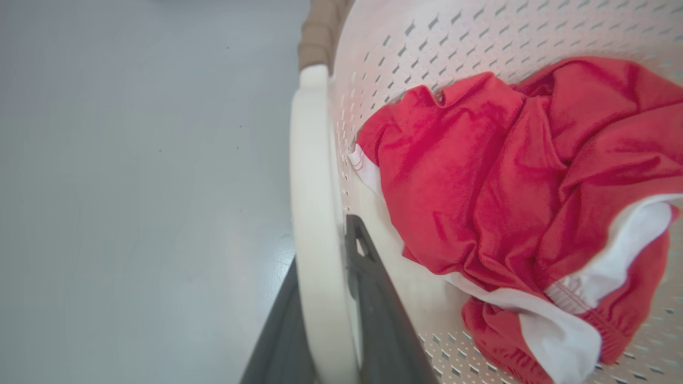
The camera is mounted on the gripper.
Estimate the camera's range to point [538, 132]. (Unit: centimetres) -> 15.9 cm
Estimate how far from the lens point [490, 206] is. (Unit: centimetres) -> 16.6 cm
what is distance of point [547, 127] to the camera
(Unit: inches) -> 6.2 in
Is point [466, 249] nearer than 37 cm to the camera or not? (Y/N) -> Y
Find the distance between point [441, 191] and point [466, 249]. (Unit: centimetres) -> 4.1 cm
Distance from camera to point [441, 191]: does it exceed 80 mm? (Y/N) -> Y
